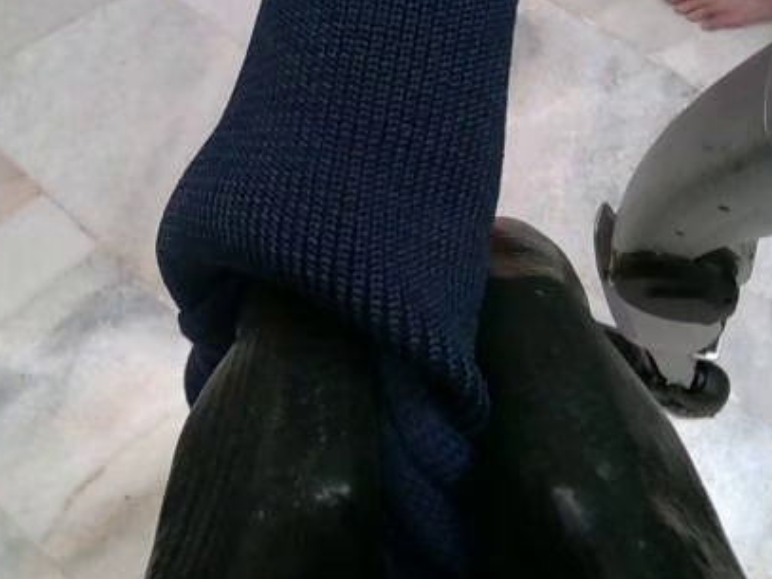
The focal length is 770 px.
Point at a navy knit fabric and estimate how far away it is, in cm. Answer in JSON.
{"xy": [340, 186], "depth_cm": 6.4}
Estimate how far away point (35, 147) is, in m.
0.951
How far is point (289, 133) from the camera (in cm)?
6.8
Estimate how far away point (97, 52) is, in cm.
99.9
